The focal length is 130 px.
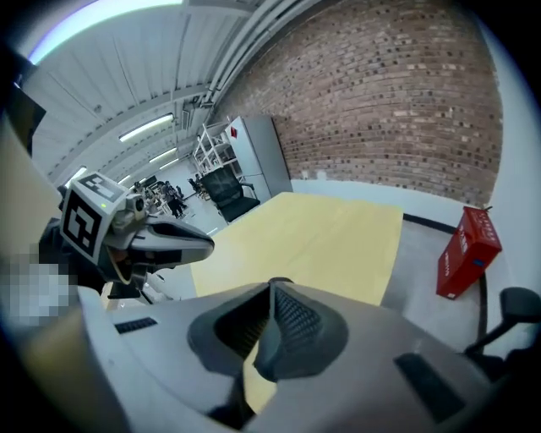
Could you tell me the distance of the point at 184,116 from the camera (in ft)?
7.226

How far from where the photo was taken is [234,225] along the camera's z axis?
57.1 cm

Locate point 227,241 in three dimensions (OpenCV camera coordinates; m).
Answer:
(-0.176, 0.089, 0.472)

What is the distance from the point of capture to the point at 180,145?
12.282 ft

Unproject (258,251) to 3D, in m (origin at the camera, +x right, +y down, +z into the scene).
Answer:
(-0.045, 0.099, 0.372)

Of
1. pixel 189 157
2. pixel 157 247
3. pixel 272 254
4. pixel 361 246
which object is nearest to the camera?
pixel 157 247

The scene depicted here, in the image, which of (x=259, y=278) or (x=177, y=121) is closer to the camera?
(x=259, y=278)

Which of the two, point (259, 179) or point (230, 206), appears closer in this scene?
point (230, 206)

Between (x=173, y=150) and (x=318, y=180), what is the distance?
504.0 cm

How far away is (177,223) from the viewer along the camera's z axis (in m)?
0.167

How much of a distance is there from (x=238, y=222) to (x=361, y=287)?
0.517 m

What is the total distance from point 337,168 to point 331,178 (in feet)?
0.534

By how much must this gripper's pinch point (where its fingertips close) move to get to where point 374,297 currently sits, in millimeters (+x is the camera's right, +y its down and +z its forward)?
(182, 84, 60)

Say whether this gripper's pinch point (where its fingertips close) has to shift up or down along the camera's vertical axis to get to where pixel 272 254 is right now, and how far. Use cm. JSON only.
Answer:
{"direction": "down", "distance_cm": 4.7}

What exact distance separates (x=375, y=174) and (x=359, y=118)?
60.5 centimetres

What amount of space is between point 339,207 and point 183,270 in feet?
6.650

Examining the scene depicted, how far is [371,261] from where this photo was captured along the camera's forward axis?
0.223 m

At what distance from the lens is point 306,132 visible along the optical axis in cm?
144.2

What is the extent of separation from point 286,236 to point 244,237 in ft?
0.542

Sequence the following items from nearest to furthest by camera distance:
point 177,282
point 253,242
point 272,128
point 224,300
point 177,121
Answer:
1. point 224,300
2. point 253,242
3. point 177,282
4. point 272,128
5. point 177,121

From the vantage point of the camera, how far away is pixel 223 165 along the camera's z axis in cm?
254.1

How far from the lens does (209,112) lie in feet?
8.168

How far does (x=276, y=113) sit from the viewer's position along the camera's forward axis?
154.8 cm

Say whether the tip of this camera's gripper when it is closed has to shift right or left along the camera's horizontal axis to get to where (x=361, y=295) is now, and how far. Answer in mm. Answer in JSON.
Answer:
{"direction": "right", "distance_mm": 163}

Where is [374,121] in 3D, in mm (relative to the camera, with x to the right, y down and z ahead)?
(950, -911, 832)

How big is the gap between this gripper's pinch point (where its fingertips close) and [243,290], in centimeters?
3.1
